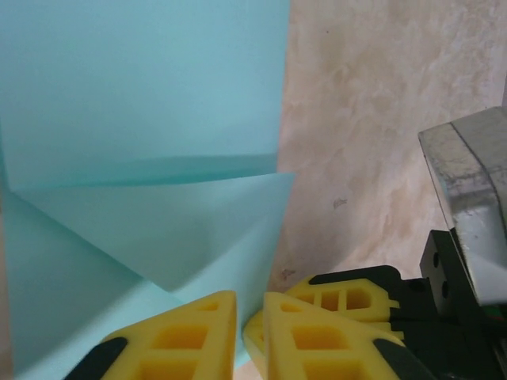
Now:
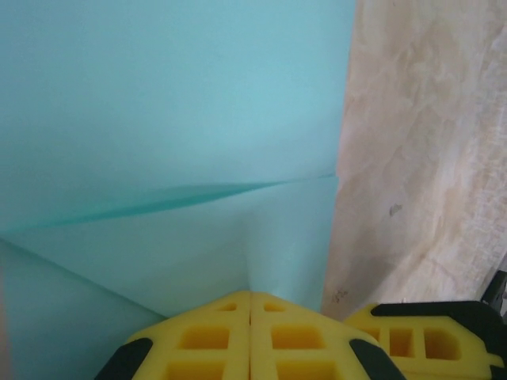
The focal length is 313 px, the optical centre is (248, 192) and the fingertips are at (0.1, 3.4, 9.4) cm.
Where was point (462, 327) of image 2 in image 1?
[374, 284]
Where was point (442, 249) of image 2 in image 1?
[392, 245]
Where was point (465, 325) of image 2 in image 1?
[376, 283]
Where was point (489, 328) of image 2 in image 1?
[392, 282]
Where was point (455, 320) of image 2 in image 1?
[370, 280]
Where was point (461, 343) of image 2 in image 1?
[372, 296]
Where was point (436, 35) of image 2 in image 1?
[370, 57]
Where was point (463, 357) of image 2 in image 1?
[372, 305]
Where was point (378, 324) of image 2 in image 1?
[313, 291]
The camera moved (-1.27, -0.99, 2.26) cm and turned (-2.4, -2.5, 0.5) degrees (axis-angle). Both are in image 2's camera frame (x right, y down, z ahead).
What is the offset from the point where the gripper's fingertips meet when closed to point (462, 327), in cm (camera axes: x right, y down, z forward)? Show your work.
Match in image 1: (374, 284)
Lens distortion: small
With the camera's turn undone = (374, 284) rotated by (2.4, 2.5, -0.5) degrees = (389, 270)
Parallax in x = 389 − 462 = -73 px
Pixels from centre = 389 − 248 = 141 px
Depth = (focal length × move right − pixels from centre × move ahead) / parallax = (313 × (-1.27) − 141 × 2.26) / (-73) = (-397.51 − 318.66) / (-73) = -716.17 / (-73) = 9.8 cm
Right of the camera = (x − centre x) × depth / focal length = (462 − 248) × 9.8 / 313 = 6.7 cm
Down from the camera = (y − centre y) × depth / focal length = (327 − 192) × 9.8 / 313 = 4.2 cm
Offset = (right, down, depth) − fingertips = (6.7, 4.2, 9.8) − (0.1, 3.4, 9.4) = (6.6, 0.8, 0.4) cm
Between the fingers? no
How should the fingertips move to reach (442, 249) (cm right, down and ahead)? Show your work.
Match in image 1: (392, 245)
Lens distortion: small
With the camera's turn undone = (392, 245) rotated by (2.4, 2.5, -0.5) degrees = (408, 231)
Parallax in x = 408 − 442 = -34 px
Pixels from centre = 408 − 248 = 160 px
Depth = (focal length × move right − pixels from centre × move ahead) / parallax = (313 × (-1.27) − 160 × 2.26) / (-34) = (-397.51 − 361.6) / (-34) = -759.11 / (-34) = 22.3 cm
Right of the camera ≈ 14.0 cm
Down from the camera ≈ 4.1 cm
Offset = (right, down, depth) − fingertips = (14.0, 4.1, 22.3) − (0.1, 3.4, 9.4) = (13.9, 0.7, 12.9) cm
Between the fingers? no
